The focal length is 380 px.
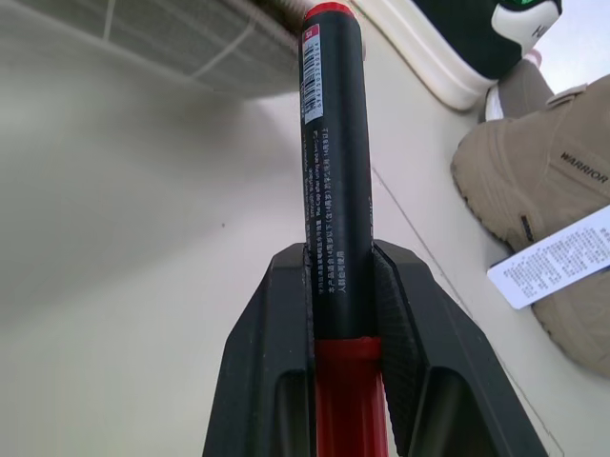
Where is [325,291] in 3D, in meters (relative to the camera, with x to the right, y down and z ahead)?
(0.005, 0.014, 0.085)

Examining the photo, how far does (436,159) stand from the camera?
336mm

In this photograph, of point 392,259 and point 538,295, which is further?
point 538,295

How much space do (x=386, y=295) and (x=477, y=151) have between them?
0.927ft

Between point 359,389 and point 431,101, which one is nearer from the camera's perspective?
point 359,389

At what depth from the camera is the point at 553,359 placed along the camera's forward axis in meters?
0.318

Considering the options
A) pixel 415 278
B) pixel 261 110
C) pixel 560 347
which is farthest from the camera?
pixel 560 347

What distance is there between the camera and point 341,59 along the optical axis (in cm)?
9.5

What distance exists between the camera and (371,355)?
81 mm

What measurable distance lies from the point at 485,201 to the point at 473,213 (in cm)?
2.2

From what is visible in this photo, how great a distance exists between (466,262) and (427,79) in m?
0.183

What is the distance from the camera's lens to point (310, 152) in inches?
3.71

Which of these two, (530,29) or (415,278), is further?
(530,29)

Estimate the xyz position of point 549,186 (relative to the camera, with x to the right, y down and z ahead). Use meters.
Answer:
(0.189, -0.031, 0.286)

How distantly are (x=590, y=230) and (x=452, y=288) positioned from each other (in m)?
0.110

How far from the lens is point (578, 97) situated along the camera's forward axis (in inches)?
10.75

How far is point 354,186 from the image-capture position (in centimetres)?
9.1

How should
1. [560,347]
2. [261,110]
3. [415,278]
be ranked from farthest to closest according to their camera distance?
[560,347], [261,110], [415,278]

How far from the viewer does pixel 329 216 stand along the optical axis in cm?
8.9

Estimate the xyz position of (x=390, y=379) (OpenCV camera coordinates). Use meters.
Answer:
(0.017, 0.030, 0.074)

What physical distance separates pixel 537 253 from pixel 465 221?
0.059 meters

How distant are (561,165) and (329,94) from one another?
262 millimetres

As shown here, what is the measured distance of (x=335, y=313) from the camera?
0.083m
